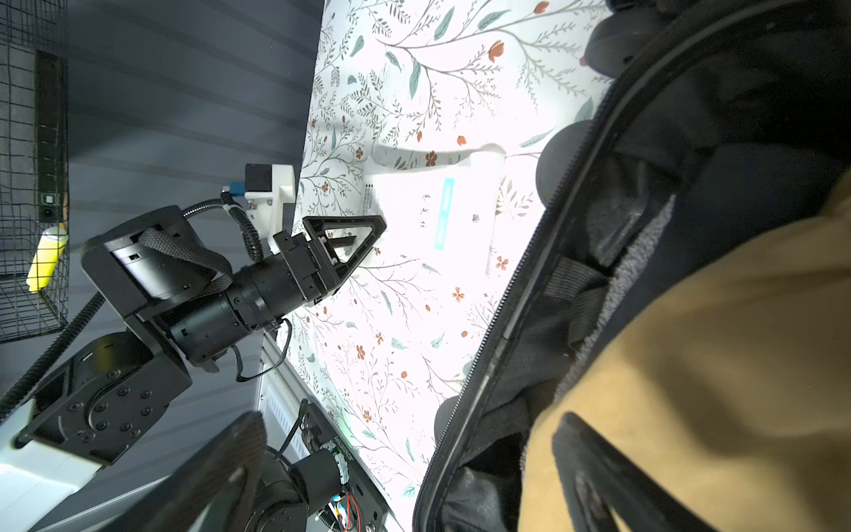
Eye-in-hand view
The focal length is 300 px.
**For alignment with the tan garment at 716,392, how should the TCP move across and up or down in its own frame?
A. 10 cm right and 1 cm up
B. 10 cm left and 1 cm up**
A

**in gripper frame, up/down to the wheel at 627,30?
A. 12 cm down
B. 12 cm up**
B

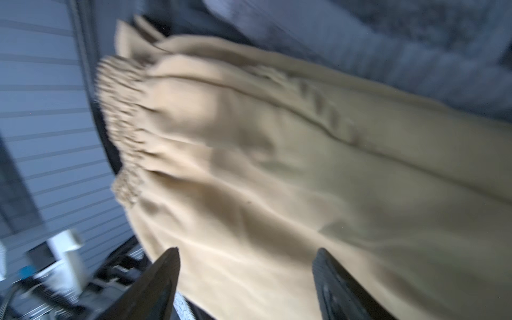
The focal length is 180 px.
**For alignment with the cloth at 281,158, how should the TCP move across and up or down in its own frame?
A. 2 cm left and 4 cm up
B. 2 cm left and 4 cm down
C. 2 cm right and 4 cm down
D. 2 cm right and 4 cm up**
D

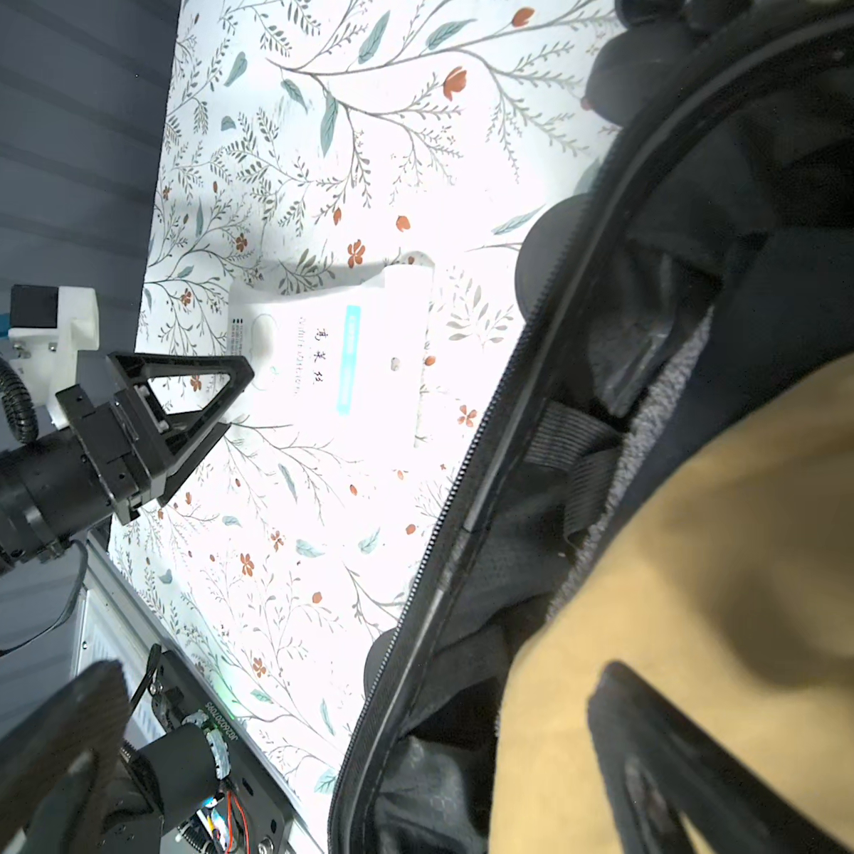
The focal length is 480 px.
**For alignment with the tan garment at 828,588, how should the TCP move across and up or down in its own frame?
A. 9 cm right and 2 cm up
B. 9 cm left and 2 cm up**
A

